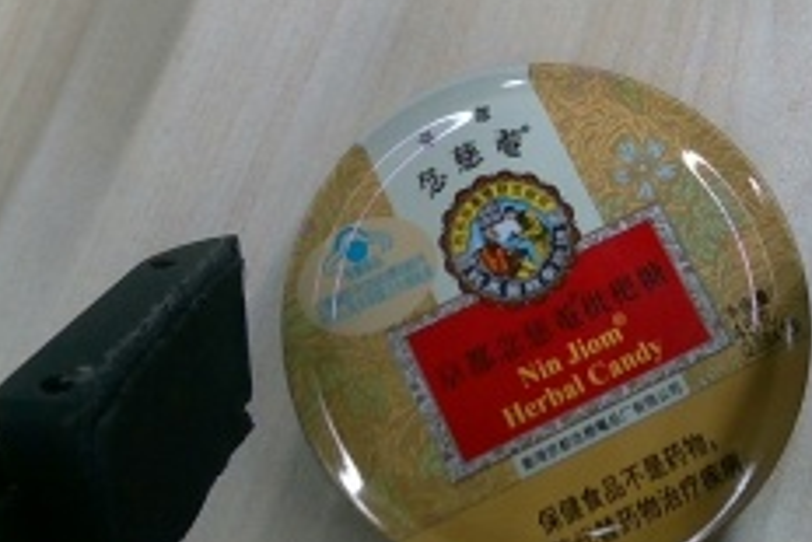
Q: To pick up the small round tin at pixel x=547, y=291, how wide is it across (centimeters)? Round it. Reply in plain English.
A: roughly 7cm
